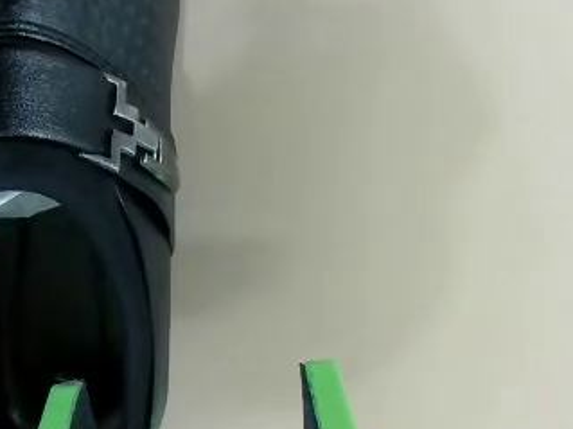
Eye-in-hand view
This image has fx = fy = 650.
Please determine how far apart the shoe located at (24, 51) and the surface at (417, 131) are. Reply in plain English.

The straight-line distance between the shoe located at (24, 51) and the surface at (417, 131) is 15.2 cm.

The shoe located at (24, 51) and the surface at (417, 131): which one is nearer to the camera? Reply in plain English.

Of the shoe located at (24, 51) and the surface at (417, 131), the lower depth value goes to the shoe located at (24, 51).

How much distance separates the camera from the surface at (410, 79)? Reply in plain English.

In this image, the depth of the surface at (410, 79) is roughly 23.3 cm.

What's the range from the camera to the surface at (308, 65)? Reply in plain English.

The distance from the camera to the surface at (308, 65) comes out to 22.4 cm.

